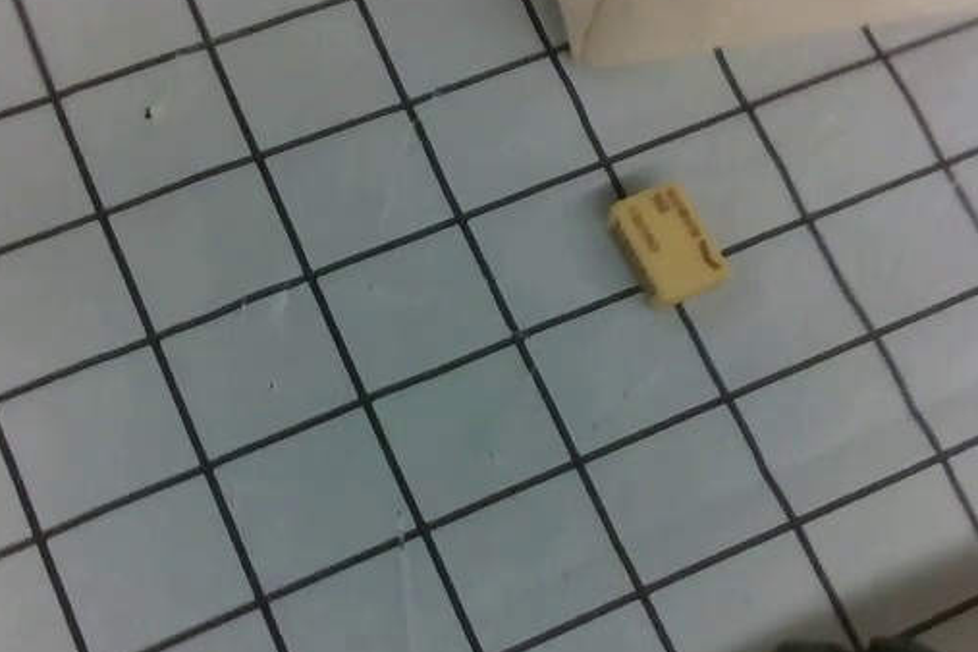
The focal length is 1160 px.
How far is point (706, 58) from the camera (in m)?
0.375
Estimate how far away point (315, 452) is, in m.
0.341
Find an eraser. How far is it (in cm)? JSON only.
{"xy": [668, 244], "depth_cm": 35.8}
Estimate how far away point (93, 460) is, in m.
0.338
